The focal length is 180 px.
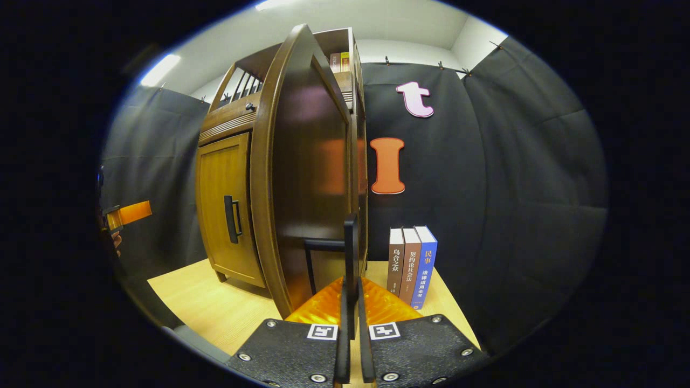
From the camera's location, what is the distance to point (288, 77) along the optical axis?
0.100m

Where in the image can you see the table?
(215, 307)

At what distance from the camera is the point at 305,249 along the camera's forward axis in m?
0.141

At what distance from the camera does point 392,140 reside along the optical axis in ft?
2.820

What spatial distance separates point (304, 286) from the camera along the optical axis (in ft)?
0.430

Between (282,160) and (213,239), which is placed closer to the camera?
(282,160)

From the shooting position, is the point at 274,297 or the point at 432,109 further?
the point at 432,109

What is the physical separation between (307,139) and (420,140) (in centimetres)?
86.6

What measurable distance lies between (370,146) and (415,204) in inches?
16.94

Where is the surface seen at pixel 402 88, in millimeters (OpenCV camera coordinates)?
(346, -761, 812)

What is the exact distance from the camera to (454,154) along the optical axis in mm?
804

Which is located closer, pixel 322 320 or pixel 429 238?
pixel 322 320

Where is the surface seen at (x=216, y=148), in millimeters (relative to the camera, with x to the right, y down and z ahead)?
(-435, -189, 433)

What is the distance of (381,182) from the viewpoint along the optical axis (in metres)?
0.890

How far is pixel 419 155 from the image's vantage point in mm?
844

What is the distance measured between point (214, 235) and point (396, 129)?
102.6 centimetres

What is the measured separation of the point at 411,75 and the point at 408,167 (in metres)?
0.737

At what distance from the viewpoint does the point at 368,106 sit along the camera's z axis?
871mm
